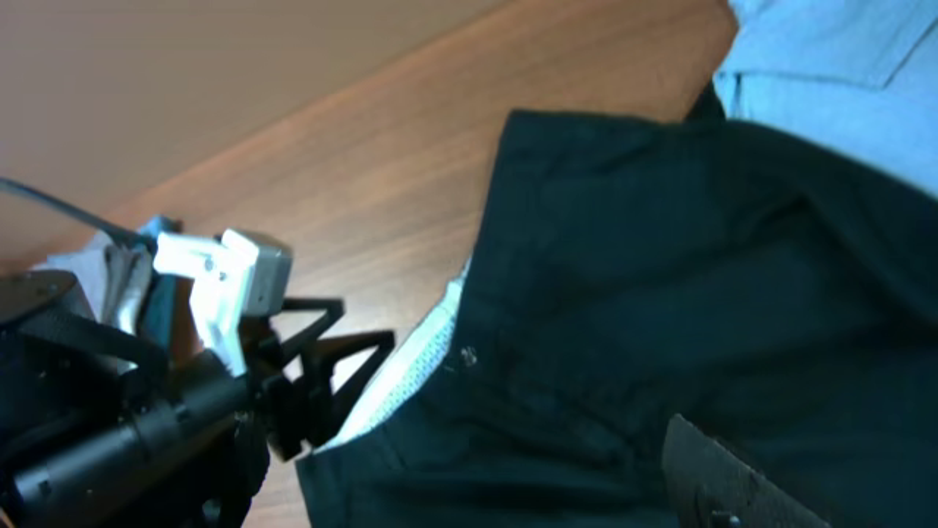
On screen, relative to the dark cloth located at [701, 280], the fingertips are lower.
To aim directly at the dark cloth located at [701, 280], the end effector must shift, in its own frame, down.
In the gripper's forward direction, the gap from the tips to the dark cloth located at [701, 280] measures 0.248 m.
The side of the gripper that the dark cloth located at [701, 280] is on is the right.
